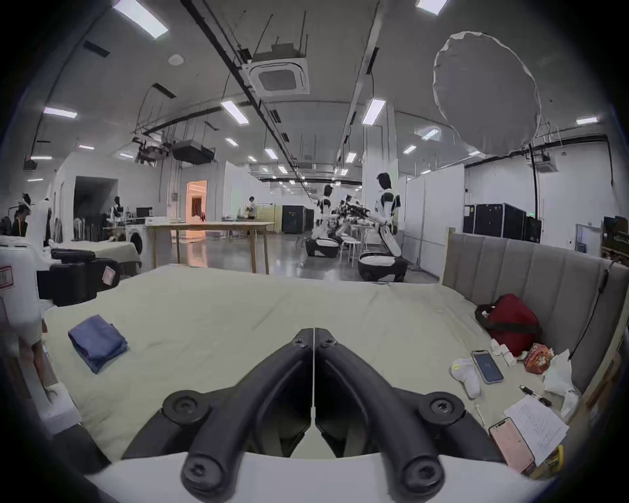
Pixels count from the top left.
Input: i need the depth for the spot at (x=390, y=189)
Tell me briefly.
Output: Roughly 2.38 meters.
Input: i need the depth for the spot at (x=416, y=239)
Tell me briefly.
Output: Roughly 3.24 meters.
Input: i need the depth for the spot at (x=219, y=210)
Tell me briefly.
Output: Roughly 6.53 meters.
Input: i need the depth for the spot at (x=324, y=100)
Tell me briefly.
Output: Roughly 4.89 meters.
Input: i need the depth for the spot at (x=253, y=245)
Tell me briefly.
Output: Roughly 1.95 meters.
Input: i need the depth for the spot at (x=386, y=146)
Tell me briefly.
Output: Roughly 5.27 meters.
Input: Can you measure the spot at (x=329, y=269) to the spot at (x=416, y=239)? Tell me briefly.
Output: ~1.80 meters
